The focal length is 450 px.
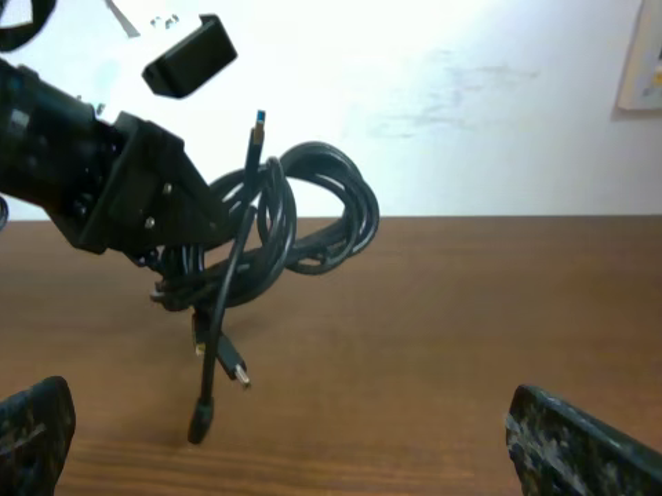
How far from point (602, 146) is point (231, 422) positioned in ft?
1.813

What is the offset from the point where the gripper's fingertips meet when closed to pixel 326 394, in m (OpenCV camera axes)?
(0.004, 0.077, 0.245)

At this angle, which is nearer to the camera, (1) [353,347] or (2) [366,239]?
(2) [366,239]

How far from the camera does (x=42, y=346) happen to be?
387mm

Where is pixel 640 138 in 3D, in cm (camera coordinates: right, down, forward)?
(38.1, -13.6, 58.2)

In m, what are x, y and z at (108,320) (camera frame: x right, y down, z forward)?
(-0.220, 0.071, 0.424)

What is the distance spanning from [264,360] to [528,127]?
1.439 feet

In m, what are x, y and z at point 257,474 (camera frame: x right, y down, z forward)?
(-0.047, 0.143, 0.279)

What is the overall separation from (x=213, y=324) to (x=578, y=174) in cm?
55.7

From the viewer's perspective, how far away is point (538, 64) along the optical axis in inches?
21.42

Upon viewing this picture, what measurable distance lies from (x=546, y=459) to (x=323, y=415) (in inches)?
10.00

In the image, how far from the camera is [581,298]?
456mm

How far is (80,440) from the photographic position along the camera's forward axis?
299 mm

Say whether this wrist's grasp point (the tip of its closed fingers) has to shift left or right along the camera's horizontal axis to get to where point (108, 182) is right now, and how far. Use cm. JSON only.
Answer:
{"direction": "left", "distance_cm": 9.0}

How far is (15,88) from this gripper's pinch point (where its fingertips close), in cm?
17.4

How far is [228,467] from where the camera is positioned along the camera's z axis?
283mm

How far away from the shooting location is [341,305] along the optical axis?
44.7 centimetres

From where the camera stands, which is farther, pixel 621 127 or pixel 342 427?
pixel 621 127

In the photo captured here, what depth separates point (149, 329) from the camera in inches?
16.16

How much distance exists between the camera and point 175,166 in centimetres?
21.1

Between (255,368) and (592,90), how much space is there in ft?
1.666

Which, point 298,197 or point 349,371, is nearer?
point 349,371

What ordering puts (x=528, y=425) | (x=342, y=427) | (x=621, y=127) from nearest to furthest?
(x=528, y=425), (x=342, y=427), (x=621, y=127)

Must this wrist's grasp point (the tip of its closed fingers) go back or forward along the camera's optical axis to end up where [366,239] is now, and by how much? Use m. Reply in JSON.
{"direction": "forward", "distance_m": 0.147}

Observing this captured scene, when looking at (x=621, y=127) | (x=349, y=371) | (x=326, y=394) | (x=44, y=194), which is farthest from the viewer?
(x=621, y=127)

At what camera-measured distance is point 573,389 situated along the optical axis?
0.347m

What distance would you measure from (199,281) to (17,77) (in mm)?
121
